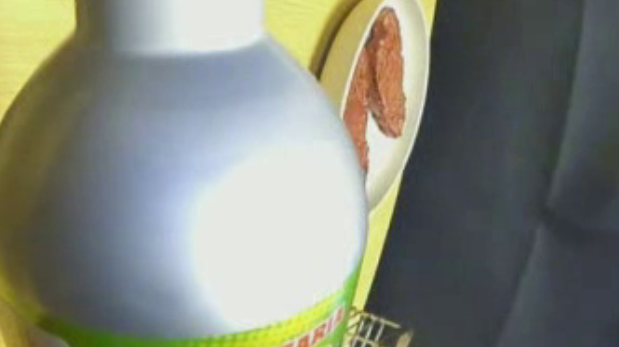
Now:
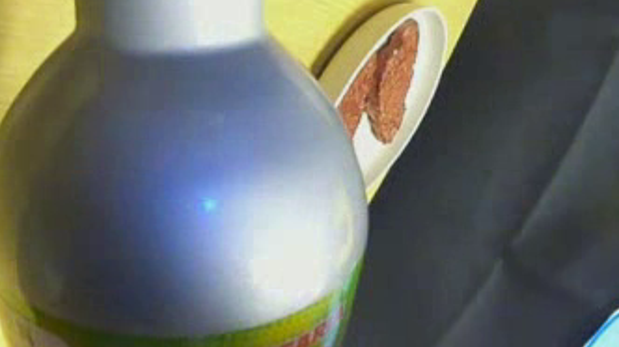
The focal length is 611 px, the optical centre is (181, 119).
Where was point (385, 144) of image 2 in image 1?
[395, 138]
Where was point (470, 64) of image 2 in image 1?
[451, 40]
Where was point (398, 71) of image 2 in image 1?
[389, 61]
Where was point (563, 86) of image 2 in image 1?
[547, 39]
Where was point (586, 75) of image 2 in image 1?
[564, 22]
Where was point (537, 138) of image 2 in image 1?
[539, 95]
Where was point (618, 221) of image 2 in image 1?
out of view
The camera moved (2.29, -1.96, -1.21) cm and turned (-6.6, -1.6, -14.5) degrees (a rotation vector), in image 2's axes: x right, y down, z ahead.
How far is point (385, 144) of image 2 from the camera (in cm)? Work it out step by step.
Match in image 1: (395, 138)
Lens distortion: too large to triangulate
Depth ≈ 53.2 cm
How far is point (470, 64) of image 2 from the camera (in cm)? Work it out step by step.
Match in image 1: (451, 40)
Lens distortion: too large to triangulate
Depth ≈ 65.1 cm
